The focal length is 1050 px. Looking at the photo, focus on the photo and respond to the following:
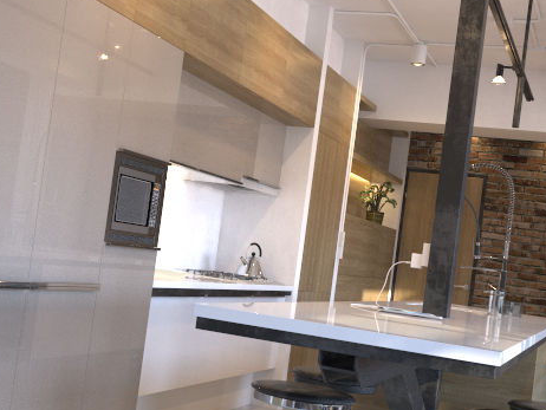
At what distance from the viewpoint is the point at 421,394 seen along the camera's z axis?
4401mm

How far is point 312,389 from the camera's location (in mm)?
3589

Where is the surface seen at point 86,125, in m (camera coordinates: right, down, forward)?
(-0.75, -0.32, 4.19)

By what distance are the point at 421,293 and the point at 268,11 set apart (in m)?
4.88

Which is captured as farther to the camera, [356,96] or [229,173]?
[356,96]

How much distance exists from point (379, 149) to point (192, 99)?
487 cm

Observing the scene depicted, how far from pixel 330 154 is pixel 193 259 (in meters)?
1.47

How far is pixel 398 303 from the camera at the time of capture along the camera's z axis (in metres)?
5.57

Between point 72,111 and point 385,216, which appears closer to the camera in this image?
point 72,111

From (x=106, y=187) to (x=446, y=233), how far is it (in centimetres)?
142

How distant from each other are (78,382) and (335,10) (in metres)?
4.09

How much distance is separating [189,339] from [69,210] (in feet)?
5.85

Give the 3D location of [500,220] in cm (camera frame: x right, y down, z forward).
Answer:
(222, 15, 1069)

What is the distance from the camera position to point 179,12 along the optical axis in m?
4.97

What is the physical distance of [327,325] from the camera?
2.81 meters

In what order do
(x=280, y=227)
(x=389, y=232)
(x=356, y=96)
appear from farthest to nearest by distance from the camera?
(x=389, y=232), (x=356, y=96), (x=280, y=227)

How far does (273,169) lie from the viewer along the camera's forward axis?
7.34m

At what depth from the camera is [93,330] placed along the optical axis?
4464mm

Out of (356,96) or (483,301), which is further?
(483,301)

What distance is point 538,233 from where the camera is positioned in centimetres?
1058

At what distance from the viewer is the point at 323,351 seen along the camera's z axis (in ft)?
9.39

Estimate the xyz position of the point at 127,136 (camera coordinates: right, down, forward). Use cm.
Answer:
(-64, -30, 457)

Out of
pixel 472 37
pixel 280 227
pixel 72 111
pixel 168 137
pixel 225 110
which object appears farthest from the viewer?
pixel 280 227
